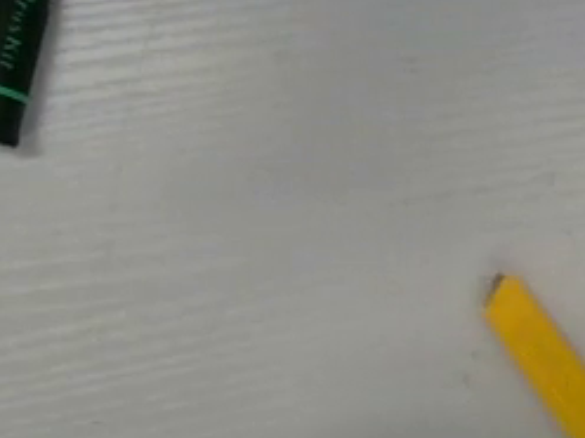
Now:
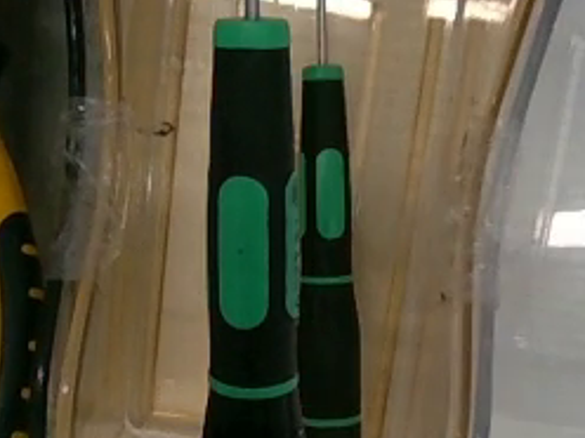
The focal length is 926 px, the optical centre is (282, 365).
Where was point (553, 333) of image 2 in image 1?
out of view
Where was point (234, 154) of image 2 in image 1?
moved
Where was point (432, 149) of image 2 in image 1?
out of view
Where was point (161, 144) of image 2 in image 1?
out of view
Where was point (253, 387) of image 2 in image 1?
moved
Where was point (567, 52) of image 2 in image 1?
out of view
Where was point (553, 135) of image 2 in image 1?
out of view
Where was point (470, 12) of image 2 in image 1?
out of view
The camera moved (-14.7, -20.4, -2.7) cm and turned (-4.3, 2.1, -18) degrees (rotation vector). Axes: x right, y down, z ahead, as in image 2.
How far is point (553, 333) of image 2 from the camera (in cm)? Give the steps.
Same point in image 1: out of view, so can't triangulate
Estimated depth ≈ 23.8 cm
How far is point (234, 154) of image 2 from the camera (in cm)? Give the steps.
Same point in image 1: it moved, so can't triangulate
Estimated depth ≈ 11.8 cm
